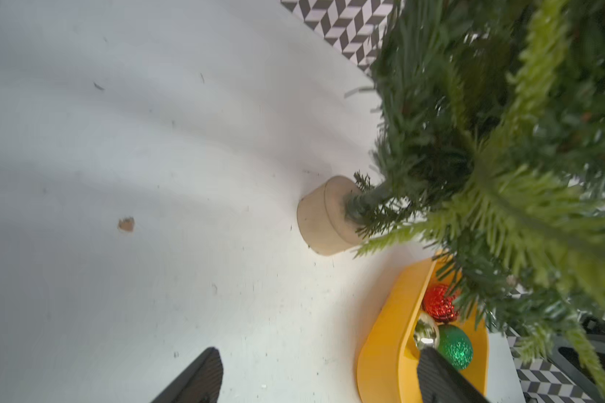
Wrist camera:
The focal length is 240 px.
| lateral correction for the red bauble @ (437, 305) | right |
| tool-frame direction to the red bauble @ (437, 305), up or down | down |
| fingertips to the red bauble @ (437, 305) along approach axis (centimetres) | 21 |
